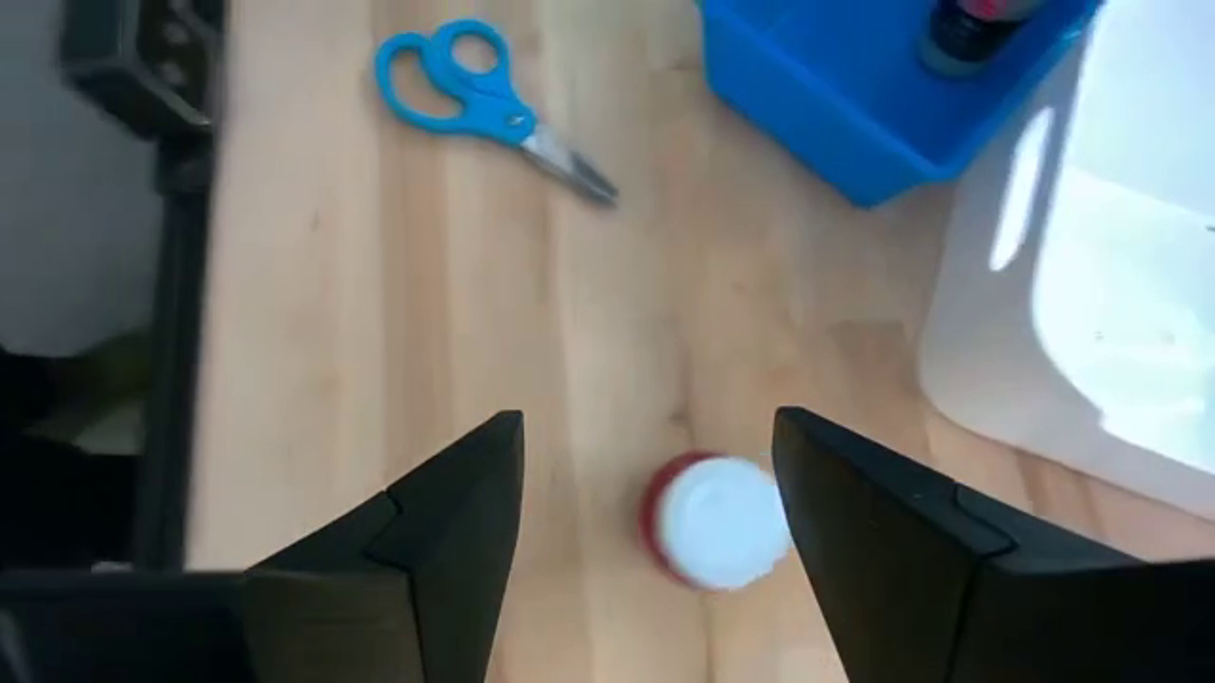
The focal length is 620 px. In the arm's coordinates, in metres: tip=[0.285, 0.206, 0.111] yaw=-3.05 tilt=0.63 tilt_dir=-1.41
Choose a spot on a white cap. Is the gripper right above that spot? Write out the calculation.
White cap: at (724, 528)
Going straight down, the gripper lands at: (650, 476)
Error right in the picture ≈ 0.014 m
Error up in the picture ≈ -0.015 m
Picture right, in the arm's axes = (cos(yaw), sin(yaw)) = (cos(-3.05), sin(-3.05)) = (-0.996, -0.091)
Picture up, in the arm's axes = (-sin(yaw), cos(yaw)) = (0.091, -0.996)
Move = error right × picture right + error up × picture up = 0.014 × (-0.996, -0.091) + (-0.015) × (0.091, -0.996) = (-0.015, 0.014) m
New position = tip + move = (0.285, 0.206) + (-0.015, 0.014) = (0.270, 0.220) m
Distance to move = √((-0.015)² + 0.014²) = 0.021 m
Lined up (within 0.02 m)? 0.021 ≥ 0.02, so no
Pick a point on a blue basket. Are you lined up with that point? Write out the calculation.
Blue basket: at (803, 73)
Going straight down, the gripper lands at: (650, 476)
Error right in the picture ≈ 0.053 m
Error up in the picture ≈ 0.130 m
Picture right, in the arm's axes = (cos(yaw), sin(yaw)) = (cos(-3.05), sin(-3.05)) = (-0.996, -0.091)
Picture up, in the arm's axes = (-sin(yaw), cos(yaw)) = (0.091, -0.996)
Move = error right × picture right + error up × picture up = 0.053 × (-0.996, -0.091) + 0.130 × (0.091, -0.996) = (-0.041, -0.134) m
New position = tip + move = (0.285, 0.206) + (-0.041, -0.134) = (0.244, 0.072) m
Distance to move = √((-0.041)² + (-0.134)²) = 0.140 m
Lined up (within 0.02 m)? 0.140 ≥ 0.02, so no
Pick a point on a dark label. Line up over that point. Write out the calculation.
Dark label: at (969, 36)
Going straight down, the gripper lands at: (650, 476)
Error right in the picture ≈ 0.132 m
Error up in the picture ≈ 0.173 m
Picture right, in the arm's axes = (cos(yaw), sin(yaw)) = (cos(-3.05), sin(-3.05)) = (-0.996, -0.091)
Picture up, in the arm's axes = (-sin(yaw), cos(yaw)) = (0.091, -0.996)
Move = error right × picture right + error up × picture up = 0.132 × (-0.996, -0.091) + 0.173 × (0.091, -0.996) = (-0.116, -0.184) m
New position = tip + move = (0.285, 0.206) + (-0.116, -0.184) = (0.169, 0.022) m
Distance to move = √((-0.116)² + (-0.184)²) = 0.218 m
Lined up before the move (within 0.02 m)? 0.218 ≥ 0.02, so no
